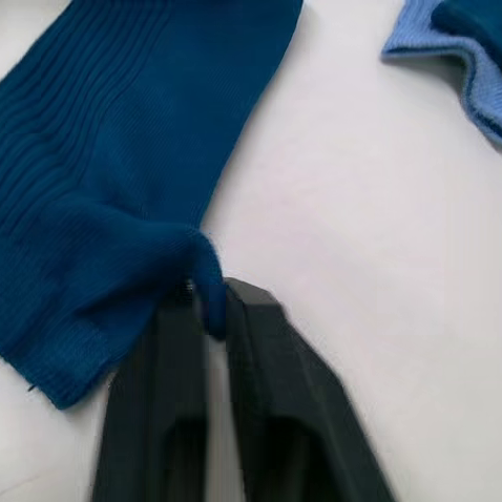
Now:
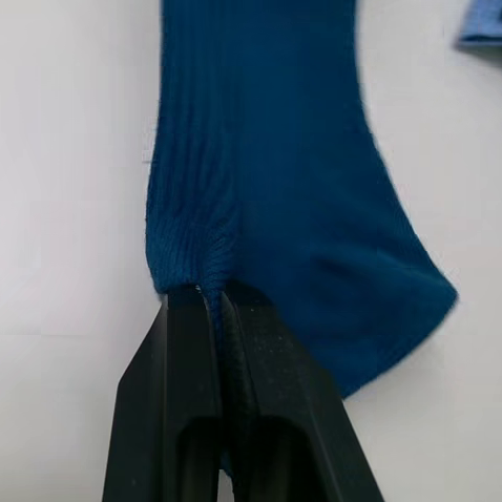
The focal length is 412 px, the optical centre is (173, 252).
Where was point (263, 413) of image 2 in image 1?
on the gripper
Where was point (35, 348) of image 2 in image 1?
out of view
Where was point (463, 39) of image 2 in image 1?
[388, 51]
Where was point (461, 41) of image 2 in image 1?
[387, 53]
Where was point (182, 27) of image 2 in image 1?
[66, 68]
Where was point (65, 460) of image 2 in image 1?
out of view
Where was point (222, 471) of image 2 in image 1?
on the gripper
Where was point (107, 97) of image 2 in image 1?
out of view
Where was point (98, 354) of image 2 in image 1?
out of view
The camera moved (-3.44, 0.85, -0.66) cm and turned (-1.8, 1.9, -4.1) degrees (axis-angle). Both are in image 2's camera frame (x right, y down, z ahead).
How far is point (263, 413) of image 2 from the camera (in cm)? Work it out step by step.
Match in image 1: it moves with the camera, so can't triangulate
Estimated depth ≈ 5.7 cm
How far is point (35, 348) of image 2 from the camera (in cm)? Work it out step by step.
Match in image 1: out of view, so can't triangulate
Estimated depth ≈ 9.7 cm
